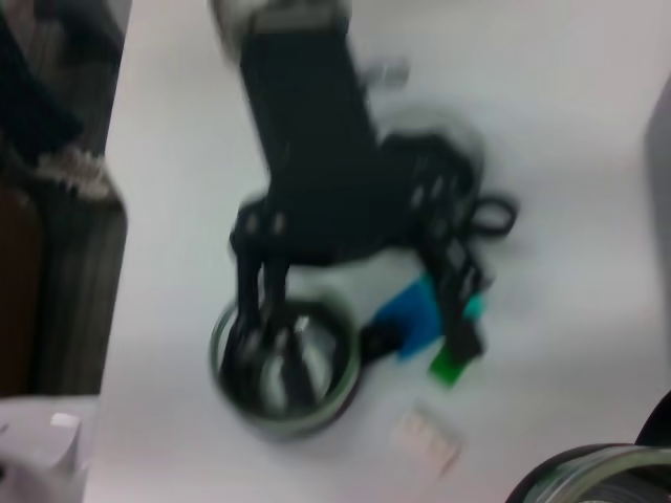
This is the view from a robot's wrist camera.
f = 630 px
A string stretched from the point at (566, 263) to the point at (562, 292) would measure 1.8 cm.
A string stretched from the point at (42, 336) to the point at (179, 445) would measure 106.4 cm.
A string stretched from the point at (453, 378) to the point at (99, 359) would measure 105.5 cm.
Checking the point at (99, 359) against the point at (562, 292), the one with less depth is the point at (562, 292).
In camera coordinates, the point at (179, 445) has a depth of 34.3 cm.
